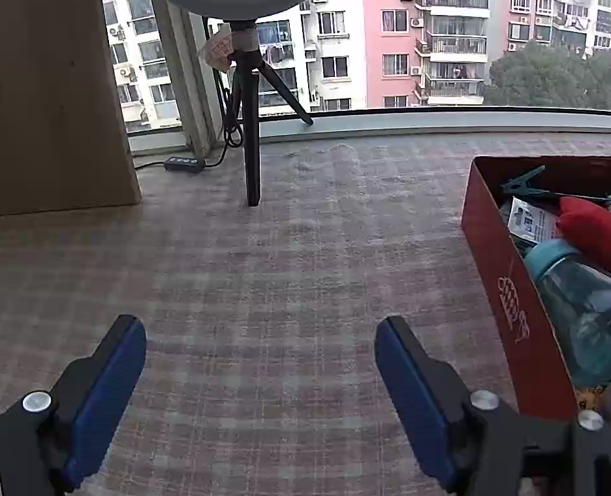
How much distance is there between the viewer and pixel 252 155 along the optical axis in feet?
1.55

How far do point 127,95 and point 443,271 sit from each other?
0.54 m

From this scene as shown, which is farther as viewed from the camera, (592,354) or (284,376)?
(284,376)

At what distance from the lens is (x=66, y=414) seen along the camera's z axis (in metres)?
0.07

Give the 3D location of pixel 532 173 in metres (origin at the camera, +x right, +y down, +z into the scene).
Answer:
(0.243, -0.073, 0.373)

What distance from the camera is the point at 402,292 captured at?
0.38 meters

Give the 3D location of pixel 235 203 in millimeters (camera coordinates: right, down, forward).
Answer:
(-87, -56, 498)

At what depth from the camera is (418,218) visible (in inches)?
17.82

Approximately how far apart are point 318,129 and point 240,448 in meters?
0.46

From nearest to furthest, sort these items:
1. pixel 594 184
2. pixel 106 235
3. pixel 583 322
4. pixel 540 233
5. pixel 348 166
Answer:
pixel 583 322
pixel 540 233
pixel 594 184
pixel 106 235
pixel 348 166

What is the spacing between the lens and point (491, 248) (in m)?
0.34

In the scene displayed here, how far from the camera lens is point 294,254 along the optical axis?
1.398 ft

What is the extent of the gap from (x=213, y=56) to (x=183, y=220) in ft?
0.67

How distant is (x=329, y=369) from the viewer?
0.33 meters

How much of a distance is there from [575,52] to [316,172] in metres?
0.52

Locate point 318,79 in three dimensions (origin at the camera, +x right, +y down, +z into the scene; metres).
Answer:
(0.024, -0.257, 0.581)

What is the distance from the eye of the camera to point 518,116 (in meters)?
0.59

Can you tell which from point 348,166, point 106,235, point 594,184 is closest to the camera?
point 594,184

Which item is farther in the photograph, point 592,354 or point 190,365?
point 190,365

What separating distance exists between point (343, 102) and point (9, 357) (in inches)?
22.95

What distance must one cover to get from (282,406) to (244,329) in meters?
0.09

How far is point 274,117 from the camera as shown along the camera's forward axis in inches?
24.28

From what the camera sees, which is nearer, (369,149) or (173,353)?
(173,353)
